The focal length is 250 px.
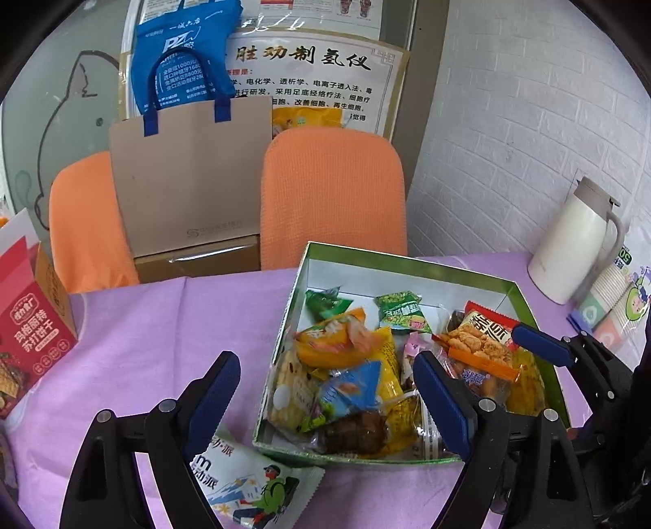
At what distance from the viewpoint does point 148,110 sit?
1.157 ft

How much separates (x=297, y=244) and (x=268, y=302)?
0.979ft

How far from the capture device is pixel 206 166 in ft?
1.634

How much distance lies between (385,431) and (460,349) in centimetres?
9.4

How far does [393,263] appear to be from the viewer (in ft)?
0.892

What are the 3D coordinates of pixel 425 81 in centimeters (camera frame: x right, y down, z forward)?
(36.1, -74.6, 63.4)

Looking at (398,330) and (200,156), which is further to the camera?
(200,156)

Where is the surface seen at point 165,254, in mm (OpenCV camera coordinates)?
(-439, -86, 578)

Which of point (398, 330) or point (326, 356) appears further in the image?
point (398, 330)

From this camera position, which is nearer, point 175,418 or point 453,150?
point 175,418

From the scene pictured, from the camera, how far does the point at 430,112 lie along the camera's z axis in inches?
28.51

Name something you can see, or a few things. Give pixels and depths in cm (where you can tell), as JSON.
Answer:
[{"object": "green snack box", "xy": [401, 267], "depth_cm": 27.3}, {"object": "purple worktop", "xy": [163, 326], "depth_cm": 23.9}, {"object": "white thermos jug", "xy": [574, 248]}, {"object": "red biscuit carton", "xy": [29, 334]}, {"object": "white sports-print packet", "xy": [252, 484], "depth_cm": 12.6}]

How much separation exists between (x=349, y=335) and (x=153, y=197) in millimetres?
594

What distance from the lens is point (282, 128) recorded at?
666mm

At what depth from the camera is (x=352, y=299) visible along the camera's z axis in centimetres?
30.5

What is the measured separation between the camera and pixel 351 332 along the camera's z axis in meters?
0.188

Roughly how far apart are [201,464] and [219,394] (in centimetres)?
10.9

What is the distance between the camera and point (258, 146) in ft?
1.714
